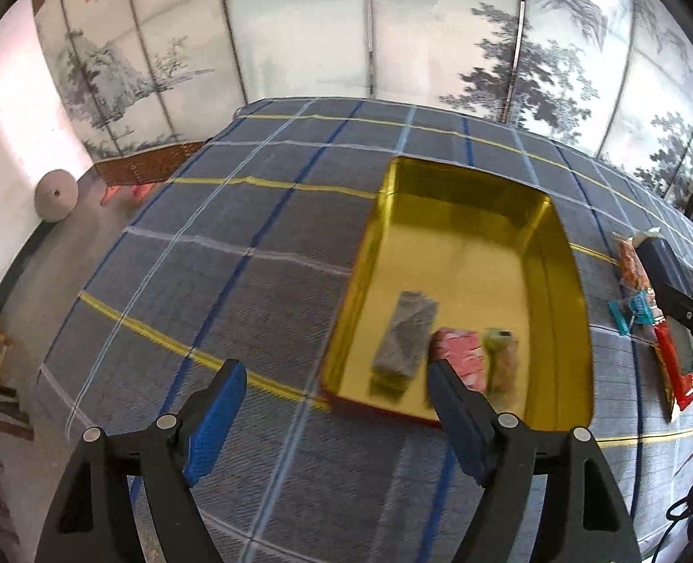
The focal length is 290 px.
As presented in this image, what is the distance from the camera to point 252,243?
0.871ft

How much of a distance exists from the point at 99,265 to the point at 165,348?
0.187 m

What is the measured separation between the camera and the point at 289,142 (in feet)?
1.283

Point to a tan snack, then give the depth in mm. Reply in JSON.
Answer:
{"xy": [502, 362], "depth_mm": 175}

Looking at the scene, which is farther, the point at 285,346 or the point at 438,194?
the point at 438,194

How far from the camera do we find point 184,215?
0.987 ft

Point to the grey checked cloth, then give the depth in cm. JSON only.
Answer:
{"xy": [226, 269], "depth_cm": 24.7}

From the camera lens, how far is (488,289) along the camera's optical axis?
226 mm

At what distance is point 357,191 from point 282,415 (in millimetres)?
237

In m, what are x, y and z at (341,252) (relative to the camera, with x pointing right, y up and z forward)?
(-0.004, 0.026, 0.253)

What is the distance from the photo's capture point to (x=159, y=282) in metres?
0.242

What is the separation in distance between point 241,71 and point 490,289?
3.701 feet

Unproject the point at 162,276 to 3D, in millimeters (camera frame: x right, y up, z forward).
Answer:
(-185, 6, 246)

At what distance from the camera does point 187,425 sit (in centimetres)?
6.5

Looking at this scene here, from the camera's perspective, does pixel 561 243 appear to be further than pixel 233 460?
Yes

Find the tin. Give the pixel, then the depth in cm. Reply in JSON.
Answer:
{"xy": [565, 297], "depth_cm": 18.6}

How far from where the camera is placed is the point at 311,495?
139mm

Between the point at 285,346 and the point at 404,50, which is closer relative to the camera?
the point at 285,346

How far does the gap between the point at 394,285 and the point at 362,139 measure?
0.862ft

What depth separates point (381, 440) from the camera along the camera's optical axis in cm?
16.1

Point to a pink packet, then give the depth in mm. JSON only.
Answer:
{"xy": [458, 357], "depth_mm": 165}

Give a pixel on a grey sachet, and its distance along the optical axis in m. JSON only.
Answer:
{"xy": [405, 338], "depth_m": 0.164}
